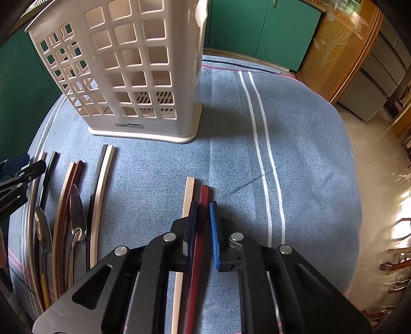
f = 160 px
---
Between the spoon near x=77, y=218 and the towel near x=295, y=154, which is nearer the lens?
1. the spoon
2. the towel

1

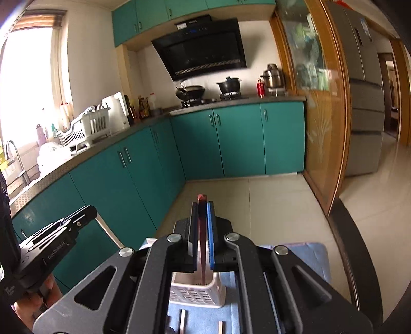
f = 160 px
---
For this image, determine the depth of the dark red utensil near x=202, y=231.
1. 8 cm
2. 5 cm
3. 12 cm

3

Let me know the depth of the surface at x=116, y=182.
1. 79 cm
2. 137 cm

1

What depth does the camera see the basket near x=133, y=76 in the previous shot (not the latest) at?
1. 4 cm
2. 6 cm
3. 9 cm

3

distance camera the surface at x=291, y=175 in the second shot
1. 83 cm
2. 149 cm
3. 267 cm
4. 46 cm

2

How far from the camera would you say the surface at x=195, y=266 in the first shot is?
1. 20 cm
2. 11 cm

2

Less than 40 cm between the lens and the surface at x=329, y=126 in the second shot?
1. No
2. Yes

1

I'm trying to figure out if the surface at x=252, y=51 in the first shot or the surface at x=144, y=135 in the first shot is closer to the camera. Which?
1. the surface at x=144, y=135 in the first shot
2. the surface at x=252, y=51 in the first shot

1

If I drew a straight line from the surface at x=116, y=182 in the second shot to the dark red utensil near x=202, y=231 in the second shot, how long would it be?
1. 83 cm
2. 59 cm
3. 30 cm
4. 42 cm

1

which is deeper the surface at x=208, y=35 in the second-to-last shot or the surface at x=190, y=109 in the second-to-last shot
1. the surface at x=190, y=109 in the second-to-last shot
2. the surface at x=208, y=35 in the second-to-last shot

2

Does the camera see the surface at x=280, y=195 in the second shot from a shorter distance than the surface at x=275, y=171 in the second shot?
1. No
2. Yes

2

